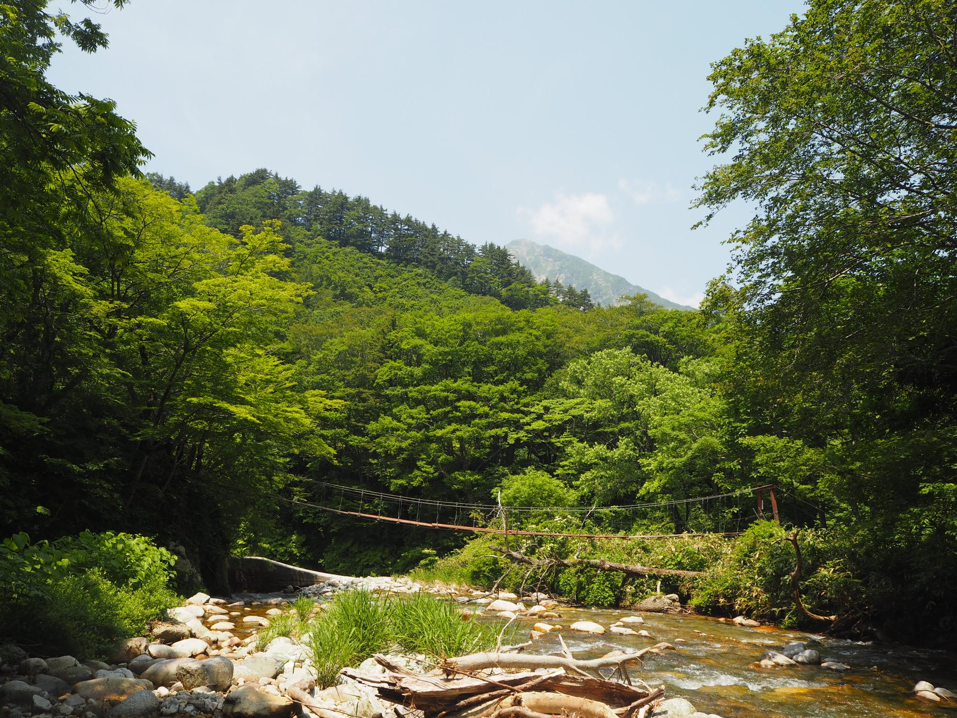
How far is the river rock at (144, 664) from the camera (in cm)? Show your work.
Edges: (135, 675), (159, 658)
True size ≈ 23.0 cm
Apparent size = √((159 − 135)² + (675 − 658)²) = 29 px
Focal length ≈ 530 px
Depth = focal length × true size ÷ apparent size = 530 × 23.0 ÷ 29 = 420.3 cm
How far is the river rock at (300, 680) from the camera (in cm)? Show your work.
Edges: (281, 685), (315, 685)
True size ≈ 24.3 cm
Apparent size = 315 − 281 = 34 px
Depth = focal length × true size ÷ apparent size = 530 × 24.3 ÷ 34 = 378.8 cm
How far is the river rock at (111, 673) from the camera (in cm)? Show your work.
Edges: (93, 673), (133, 673)
True size ≈ 29.0 cm
Apparent size = 133 − 93 = 40 px
Depth = focal length × true size ÷ apparent size = 530 × 29.0 ÷ 40 = 384.2 cm
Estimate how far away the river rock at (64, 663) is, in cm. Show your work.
Edges: (47, 666), (76, 659)
True size ≈ 21.2 cm
Apparent size = √((76 − 47)² + (666 − 659)²) = 30 px
Depth = focal length × true size ÷ apparent size = 530 × 21.2 ÷ 30 = 374.5 cm
